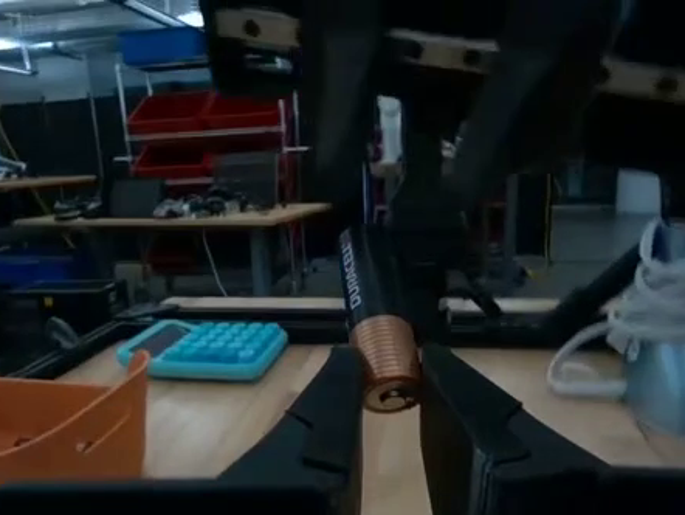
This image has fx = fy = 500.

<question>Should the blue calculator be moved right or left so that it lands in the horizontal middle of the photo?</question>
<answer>right</answer>
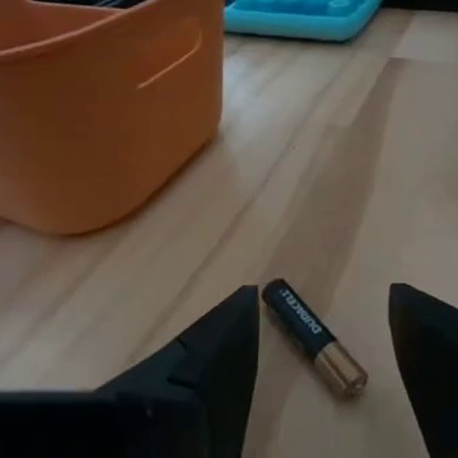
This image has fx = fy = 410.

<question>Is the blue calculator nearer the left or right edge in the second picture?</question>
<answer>right</answer>
